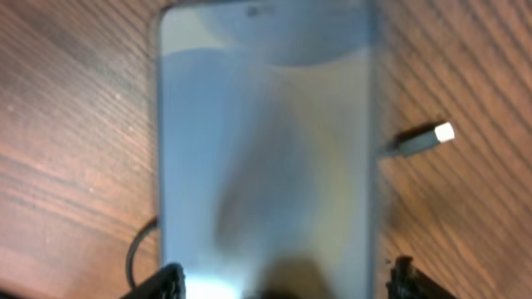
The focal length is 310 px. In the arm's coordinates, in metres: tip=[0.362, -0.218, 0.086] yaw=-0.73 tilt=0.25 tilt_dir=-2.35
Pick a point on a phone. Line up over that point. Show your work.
Phone: at (269, 137)
Spot straight below the gripper: (280, 124)
Gap right in the image ≈ -0.005 m
Gap up in the image ≈ -0.009 m
Image right, in the arm's axes = (cos(yaw), sin(yaw)) = (cos(-0.73), sin(-0.73)) = (0.745, -0.667)
Image up, in the arm's axes = (-sin(yaw), cos(yaw)) = (0.667, 0.745)
Move = gap right * image right + gap up * image up = -0.005 * (0.745, -0.667) + (-0.009) * (0.667, 0.745) = (-0.010, -0.003) m
Target = tip + move = (0.362, -0.218) + (-0.010, -0.003) = (0.352, -0.221) m
Distance to move = sqrt((-0.010)^2 + (-0.003)^2) = 0.010 m
Lined up before the move (within 0.02 m)? 0.010 < 0.02, so yes
